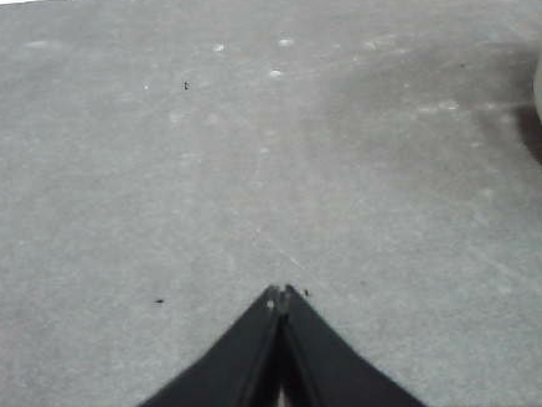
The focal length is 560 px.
<question>Which object has the greater depth, the spot at pixel (x=261, y=211) or the spot at pixel (x=382, y=124)?</question>
<answer>spot at pixel (x=382, y=124)</answer>
<question>Which object has the greater depth, the spot at pixel (x=163, y=98) or the spot at pixel (x=416, y=305)?</question>
<answer>spot at pixel (x=163, y=98)</answer>
<question>Which object has the greater depth, the spot at pixel (x=39, y=231) or the spot at pixel (x=107, y=78)?</question>
<answer>spot at pixel (x=107, y=78)</answer>
